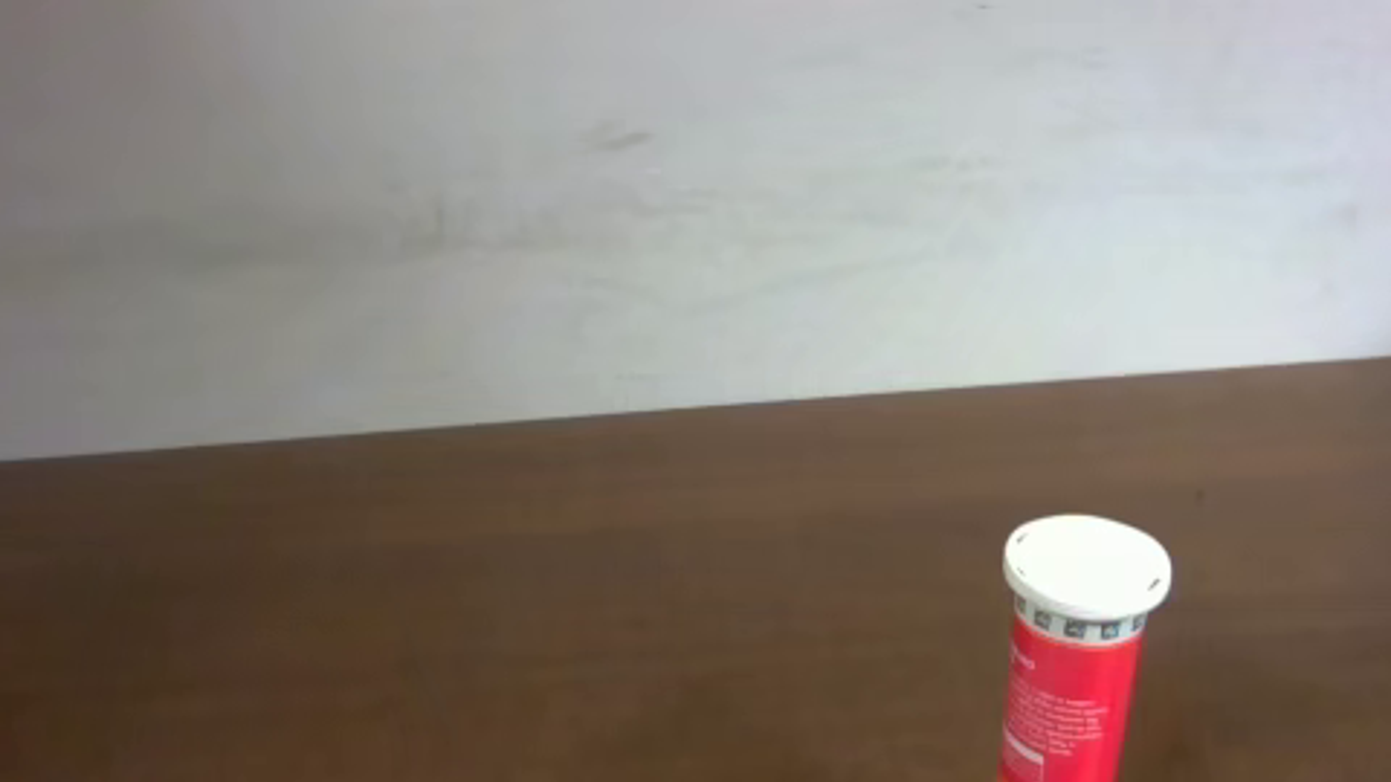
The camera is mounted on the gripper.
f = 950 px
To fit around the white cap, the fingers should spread 3.4cm.
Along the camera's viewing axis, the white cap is 20.0cm out.
